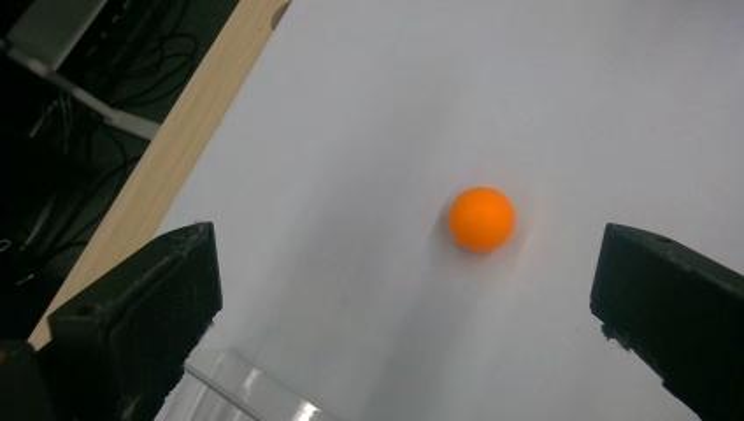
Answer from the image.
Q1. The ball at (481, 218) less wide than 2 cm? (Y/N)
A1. N.

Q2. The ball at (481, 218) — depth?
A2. Roughly 225 mm.

